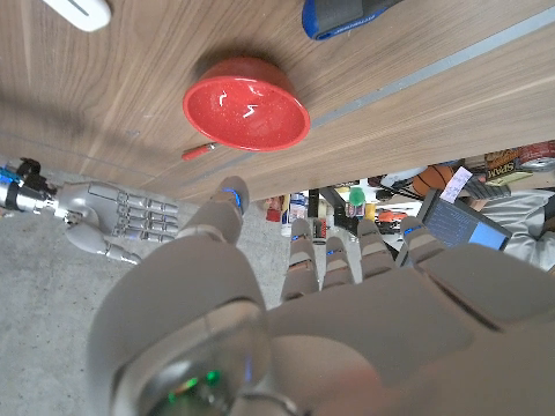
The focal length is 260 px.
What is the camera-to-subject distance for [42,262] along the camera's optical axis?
770mm

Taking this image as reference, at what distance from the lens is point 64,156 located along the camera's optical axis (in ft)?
2.287

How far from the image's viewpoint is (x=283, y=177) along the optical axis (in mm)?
686

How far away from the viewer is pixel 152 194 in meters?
1.017

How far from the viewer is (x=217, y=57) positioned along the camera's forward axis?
0.313 meters

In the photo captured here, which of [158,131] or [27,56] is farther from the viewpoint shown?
[158,131]

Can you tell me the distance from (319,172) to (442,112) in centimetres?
29.4

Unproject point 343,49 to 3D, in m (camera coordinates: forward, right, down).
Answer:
(0.285, 0.071, -0.157)

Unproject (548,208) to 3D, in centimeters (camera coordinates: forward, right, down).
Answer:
(130.9, 134.8, 0.5)

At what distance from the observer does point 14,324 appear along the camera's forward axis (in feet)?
2.355

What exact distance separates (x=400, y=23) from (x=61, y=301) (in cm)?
106.1

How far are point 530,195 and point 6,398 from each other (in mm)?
2062

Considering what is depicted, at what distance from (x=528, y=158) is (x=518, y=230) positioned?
105.7cm

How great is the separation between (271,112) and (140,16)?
17.4 centimetres

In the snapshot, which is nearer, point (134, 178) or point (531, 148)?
point (531, 148)

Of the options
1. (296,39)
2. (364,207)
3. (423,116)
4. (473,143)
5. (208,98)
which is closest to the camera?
(296,39)

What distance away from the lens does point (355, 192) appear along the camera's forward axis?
1.107 m

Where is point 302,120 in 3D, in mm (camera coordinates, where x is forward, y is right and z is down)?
(332, 31, -102)

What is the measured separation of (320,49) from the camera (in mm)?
288

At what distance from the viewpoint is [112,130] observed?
51.9 cm

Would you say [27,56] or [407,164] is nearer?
[27,56]

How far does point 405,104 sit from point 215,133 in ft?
0.884

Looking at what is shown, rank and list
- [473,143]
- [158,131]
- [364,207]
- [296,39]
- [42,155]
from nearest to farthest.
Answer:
[296,39], [473,143], [158,131], [42,155], [364,207]
